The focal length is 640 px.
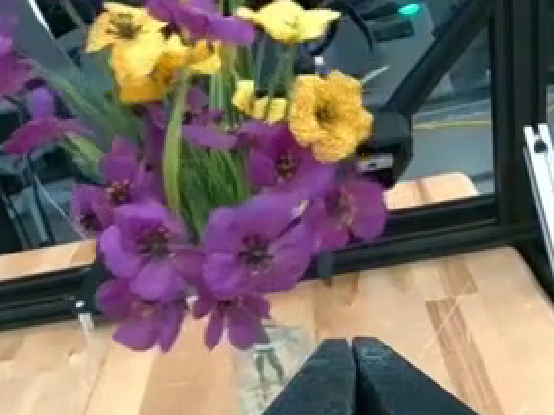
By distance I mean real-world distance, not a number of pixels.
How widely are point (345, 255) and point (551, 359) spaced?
0.21m

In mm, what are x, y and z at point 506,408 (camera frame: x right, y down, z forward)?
(151, 132, 408)

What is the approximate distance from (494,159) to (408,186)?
0.16m

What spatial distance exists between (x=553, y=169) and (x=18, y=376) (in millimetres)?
488

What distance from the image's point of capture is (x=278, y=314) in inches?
21.86

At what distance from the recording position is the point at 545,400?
1.345ft

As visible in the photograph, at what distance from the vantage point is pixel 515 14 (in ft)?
1.61

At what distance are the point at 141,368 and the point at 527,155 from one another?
1.205ft

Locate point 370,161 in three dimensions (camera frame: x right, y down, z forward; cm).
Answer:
(6.3, -3.0, 43.3)

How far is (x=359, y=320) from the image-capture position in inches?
20.65

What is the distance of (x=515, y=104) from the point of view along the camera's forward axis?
52.1cm

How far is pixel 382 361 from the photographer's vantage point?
92 millimetres

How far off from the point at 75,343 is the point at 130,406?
12.1cm

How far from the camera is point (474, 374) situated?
17.43 inches

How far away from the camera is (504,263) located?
0.56 m

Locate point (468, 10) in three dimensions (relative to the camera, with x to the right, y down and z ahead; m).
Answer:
(0.144, -0.147, 0.490)

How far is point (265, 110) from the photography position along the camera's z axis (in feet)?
0.96
